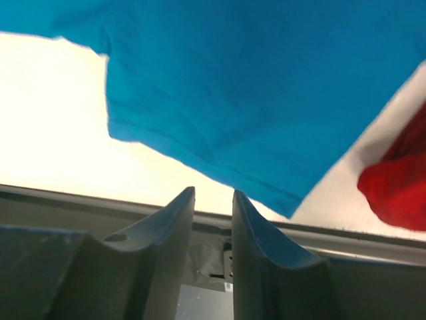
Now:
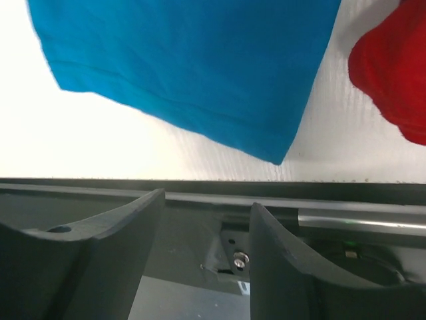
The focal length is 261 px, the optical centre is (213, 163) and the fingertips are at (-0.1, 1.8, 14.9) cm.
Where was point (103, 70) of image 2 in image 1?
[159, 131]
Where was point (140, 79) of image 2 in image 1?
[191, 144]
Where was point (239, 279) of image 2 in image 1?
[226, 281]
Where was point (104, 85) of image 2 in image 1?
[155, 141]
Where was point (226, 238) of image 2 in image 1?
[228, 255]
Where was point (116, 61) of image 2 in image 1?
[175, 129]
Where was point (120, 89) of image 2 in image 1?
[169, 146]
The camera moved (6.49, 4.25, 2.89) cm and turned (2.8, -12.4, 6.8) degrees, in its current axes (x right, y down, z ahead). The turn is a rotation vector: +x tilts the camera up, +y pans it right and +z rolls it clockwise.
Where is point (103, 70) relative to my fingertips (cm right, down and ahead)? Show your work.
Same point in image 1: (159, 131)
Lens distortion: small
Corrected for the turn = (159, 131) rotated by (-2.8, 12.4, -6.8) degrees = (214, 148)
Disparity in x = 214 - 103 = 111 px
Pixels from centre = 214 - 213 = 1 px
Depth = (focal length · move right - pixels from centre · move ahead) / disparity = (261 · 6.49 - 1 · 2.89) / 111 = (1693.89 - 2.89) / 111 = 1691 / 111 = 15.2 cm
Right of the camera = (x - centre x) · depth / focal length = (103 - 213) · 15.2 / 261 = -6.4 cm
Down from the camera = (y - centre y) · depth / focal length = (70 - 163) · 15.2 / 261 = -5.4 cm
From the fingertips = (right, down, depth) - fingertips = (-6.4, -5.4, 15.2) - (-0.1, 1.8, 14.9) = (-6.3, -7.2, 0.3) cm
Is that point where the fingertips would close? no
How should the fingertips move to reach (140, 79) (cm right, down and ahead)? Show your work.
Same point in image 1: (191, 144)
Lens distortion: small
Corrected for the turn = (191, 144) rotated by (-2.8, 12.4, -6.8) degrees = (246, 156)
Disparity in x = 246 - 140 = 106 px
Pixels from centre = 246 - 213 = 33 px
Depth = (focal length · move right - pixels from centre · move ahead) / disparity = (261 · 6.49 - 33 · 2.89) / 106 = (1693.89 - 95.37) / 106 = 1598.52 / 106 = 15.1 cm
Right of the camera = (x - centre x) · depth / focal length = (140 - 213) · 15.1 / 261 = -4.2 cm
Down from the camera = (y - centre y) · depth / focal length = (79 - 163) · 15.1 / 261 = -4.9 cm
From the fingertips = (right, down, depth) - fingertips = (-4.2, -4.9, 15.1) - (-0.1, 1.8, 14.9) = (-4.1, -6.7, 0.2) cm
Is that point where the fingertips would close? no
